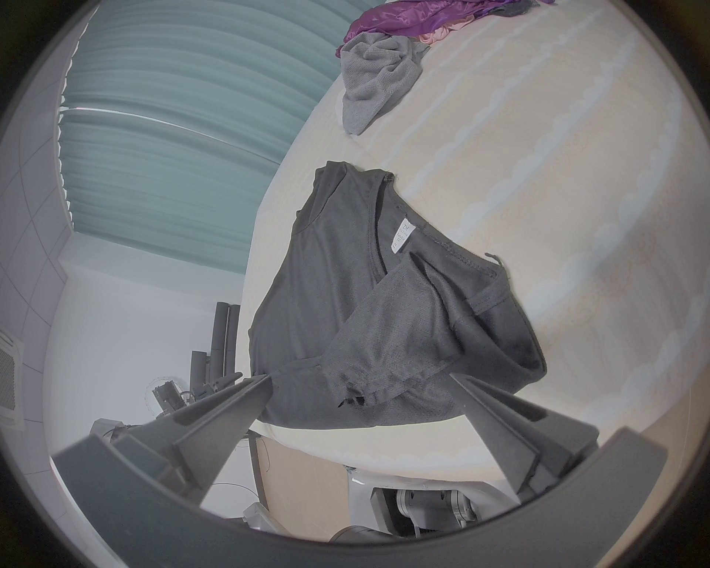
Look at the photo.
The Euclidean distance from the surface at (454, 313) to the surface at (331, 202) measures twenty-six centimetres.
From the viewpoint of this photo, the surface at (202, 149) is one hundred seven centimetres away.
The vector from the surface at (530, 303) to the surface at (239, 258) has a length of two hundred sixty-eight centimetres.
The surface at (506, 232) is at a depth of eleven centimetres.
